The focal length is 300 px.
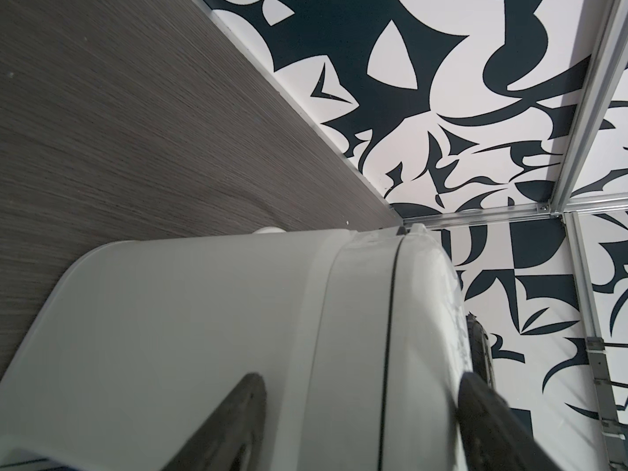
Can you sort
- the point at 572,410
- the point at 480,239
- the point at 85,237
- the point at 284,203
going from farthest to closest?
the point at 480,239 > the point at 572,410 > the point at 284,203 > the point at 85,237

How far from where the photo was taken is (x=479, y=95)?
426 millimetres

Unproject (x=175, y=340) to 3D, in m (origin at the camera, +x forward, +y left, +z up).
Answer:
(0.138, 0.058, -0.042)

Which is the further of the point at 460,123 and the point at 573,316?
the point at 573,316

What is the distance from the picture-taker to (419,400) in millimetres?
85

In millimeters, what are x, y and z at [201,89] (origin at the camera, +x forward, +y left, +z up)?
(307, 109, 136)

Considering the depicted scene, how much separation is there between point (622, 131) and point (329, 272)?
0.66 meters

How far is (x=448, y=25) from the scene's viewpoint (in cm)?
33.0

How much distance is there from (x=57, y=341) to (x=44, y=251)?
58mm

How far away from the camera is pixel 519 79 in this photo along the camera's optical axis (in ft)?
1.27

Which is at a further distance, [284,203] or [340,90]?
[340,90]

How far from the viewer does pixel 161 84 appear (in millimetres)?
274

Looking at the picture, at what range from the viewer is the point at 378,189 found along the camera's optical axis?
76.1cm

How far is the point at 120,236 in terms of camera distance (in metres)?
0.24

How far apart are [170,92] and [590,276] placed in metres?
0.93

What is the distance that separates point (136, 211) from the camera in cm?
25.2

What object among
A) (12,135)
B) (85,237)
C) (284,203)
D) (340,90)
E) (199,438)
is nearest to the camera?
(199,438)

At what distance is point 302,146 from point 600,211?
803 mm

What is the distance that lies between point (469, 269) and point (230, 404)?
35.51 inches

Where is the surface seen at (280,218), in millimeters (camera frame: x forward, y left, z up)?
(396, 40, 21)

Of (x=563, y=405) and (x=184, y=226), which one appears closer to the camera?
(x=184, y=226)

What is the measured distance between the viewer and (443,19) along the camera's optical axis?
325 millimetres

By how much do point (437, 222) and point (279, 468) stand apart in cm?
91.6
